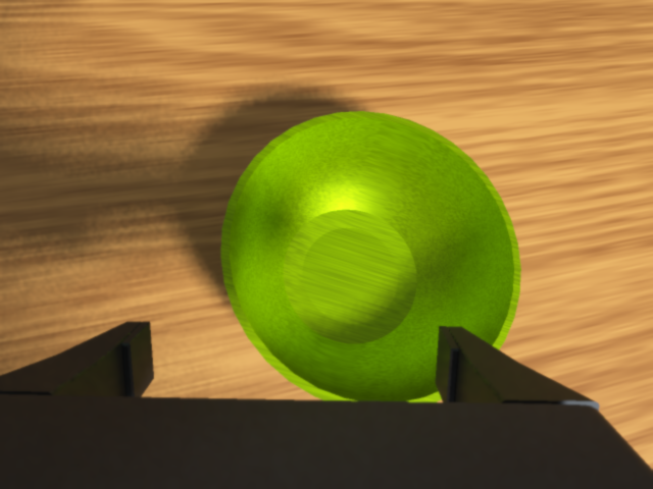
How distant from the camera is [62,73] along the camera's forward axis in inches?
9.24

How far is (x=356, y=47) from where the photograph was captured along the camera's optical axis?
272mm

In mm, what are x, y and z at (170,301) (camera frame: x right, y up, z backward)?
(-66, -24, -216)

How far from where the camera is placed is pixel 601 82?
11.80 inches

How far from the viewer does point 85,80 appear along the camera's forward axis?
9.29 inches

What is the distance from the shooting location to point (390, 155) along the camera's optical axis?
0.736 ft

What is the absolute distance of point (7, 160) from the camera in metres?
0.219

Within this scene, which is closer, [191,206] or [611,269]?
[191,206]

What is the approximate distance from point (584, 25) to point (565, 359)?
204mm

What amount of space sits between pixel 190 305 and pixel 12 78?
0.431 ft

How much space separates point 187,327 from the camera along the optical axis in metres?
0.215

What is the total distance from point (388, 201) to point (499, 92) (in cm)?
10.3

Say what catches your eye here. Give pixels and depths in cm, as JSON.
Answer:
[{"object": "bowl", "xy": [366, 256], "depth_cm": 23.5}]

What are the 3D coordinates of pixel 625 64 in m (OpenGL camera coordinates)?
(0.181, 0.109, -0.308)

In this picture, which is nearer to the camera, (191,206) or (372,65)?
(191,206)

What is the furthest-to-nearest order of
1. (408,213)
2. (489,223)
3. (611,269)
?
(611,269) > (408,213) > (489,223)

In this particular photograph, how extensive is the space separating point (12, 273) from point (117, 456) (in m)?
0.167

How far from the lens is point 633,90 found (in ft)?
0.994
